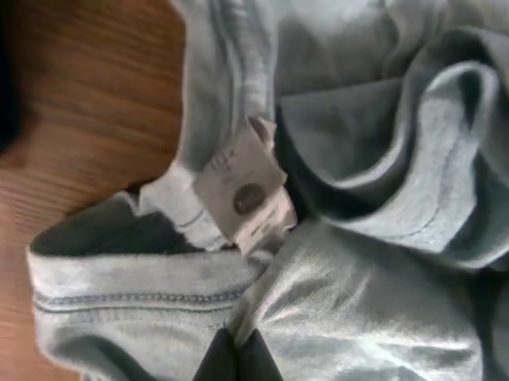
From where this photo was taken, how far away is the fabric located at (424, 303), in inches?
Maybe 4.8 in.
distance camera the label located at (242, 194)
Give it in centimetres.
10.6 cm from the camera.
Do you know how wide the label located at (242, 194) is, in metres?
Maybe 0.023 m.
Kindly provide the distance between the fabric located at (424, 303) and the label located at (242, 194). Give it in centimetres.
My estimate is 6.9 cm.
